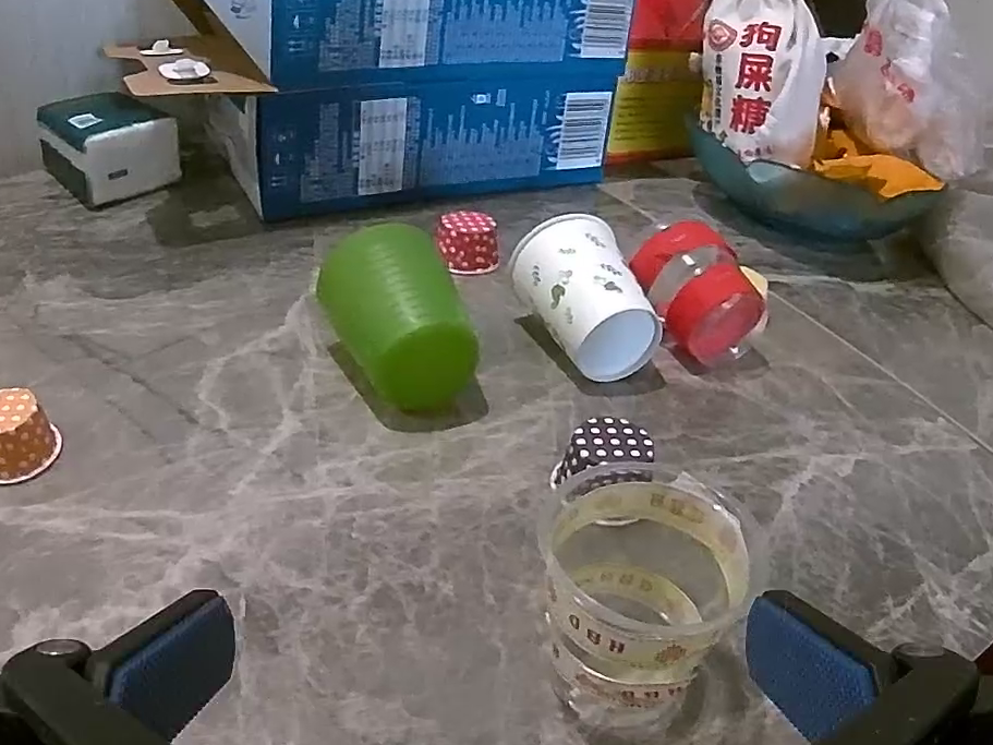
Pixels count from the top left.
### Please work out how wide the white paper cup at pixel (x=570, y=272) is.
around 0.055 m

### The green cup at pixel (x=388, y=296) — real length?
around 0.103 m

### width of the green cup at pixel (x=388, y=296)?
around 0.062 m

